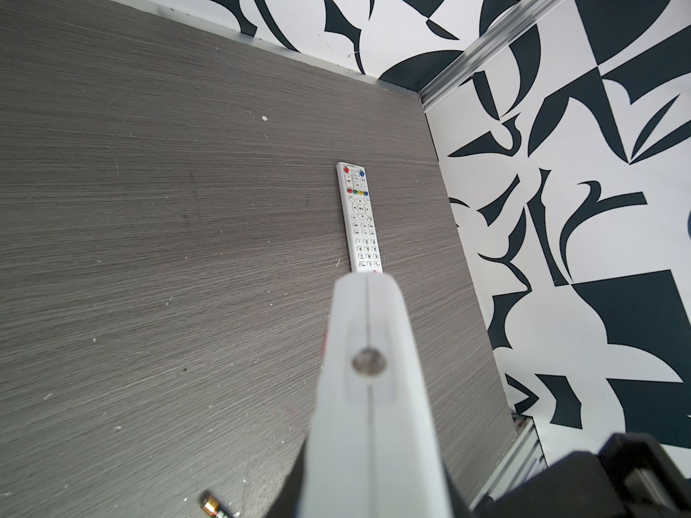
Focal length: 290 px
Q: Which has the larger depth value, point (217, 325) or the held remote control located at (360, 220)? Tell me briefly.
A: The held remote control located at (360, 220) is farther.
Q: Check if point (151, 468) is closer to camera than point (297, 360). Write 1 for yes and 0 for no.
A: 1
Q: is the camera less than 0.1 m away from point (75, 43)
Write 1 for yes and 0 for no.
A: 0
